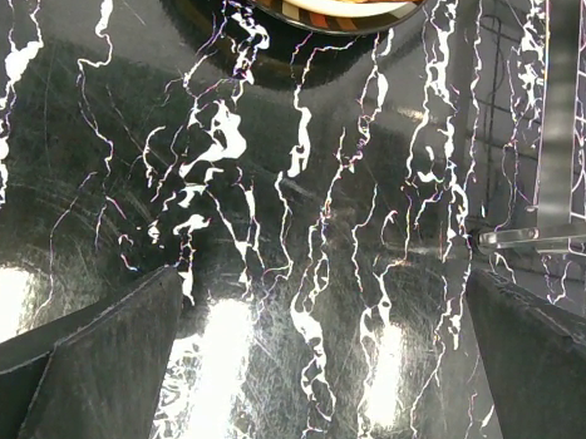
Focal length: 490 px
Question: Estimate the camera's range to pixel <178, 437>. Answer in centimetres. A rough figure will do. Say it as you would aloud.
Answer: thirty-one centimetres

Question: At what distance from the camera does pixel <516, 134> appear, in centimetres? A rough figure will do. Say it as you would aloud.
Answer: forty-two centimetres

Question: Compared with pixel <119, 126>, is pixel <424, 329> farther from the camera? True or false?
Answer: true

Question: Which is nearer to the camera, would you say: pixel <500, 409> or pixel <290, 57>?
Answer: pixel <500, 409>

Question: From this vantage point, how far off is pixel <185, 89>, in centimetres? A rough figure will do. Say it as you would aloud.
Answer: thirty-three centimetres

